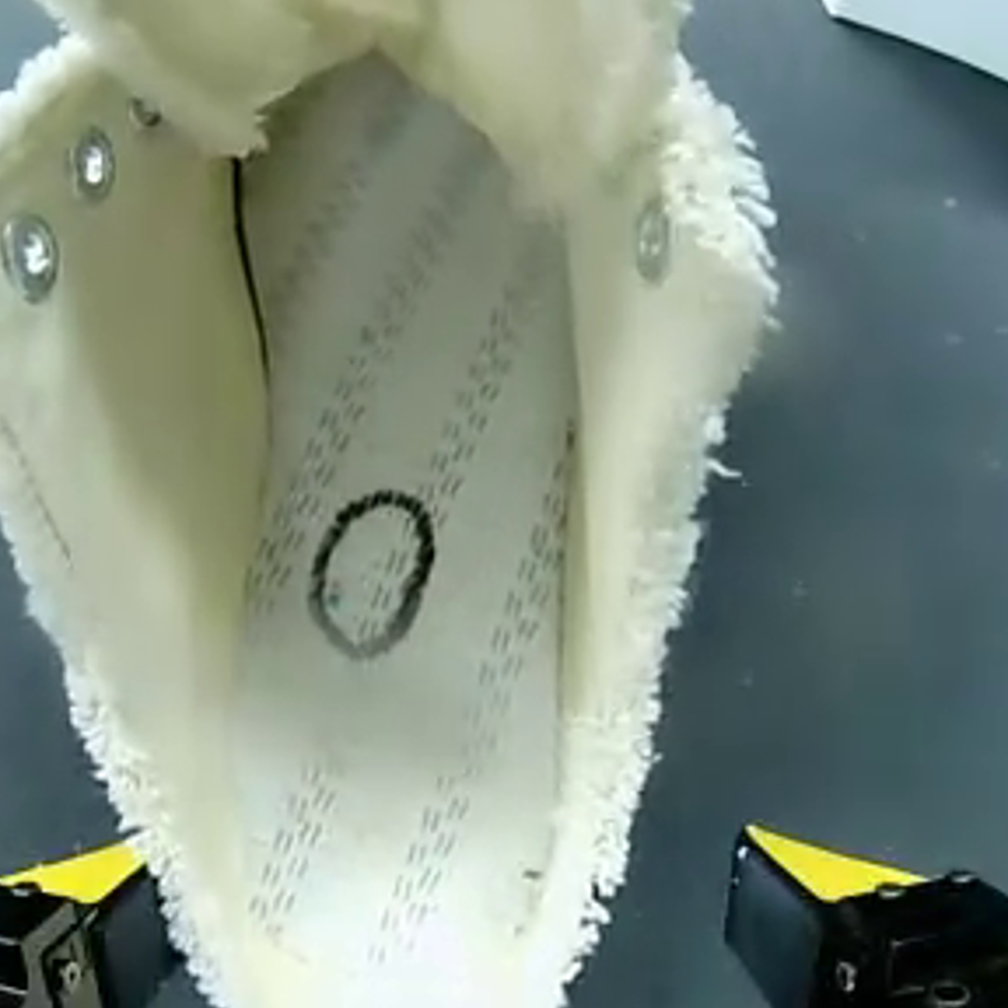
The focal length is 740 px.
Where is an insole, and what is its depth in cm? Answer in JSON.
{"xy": [404, 610], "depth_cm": 14.1}
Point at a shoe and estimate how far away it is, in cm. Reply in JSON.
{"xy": [334, 299], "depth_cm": 15.1}
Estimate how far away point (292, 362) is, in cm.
14.8
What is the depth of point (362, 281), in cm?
15.2
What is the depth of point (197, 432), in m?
0.116
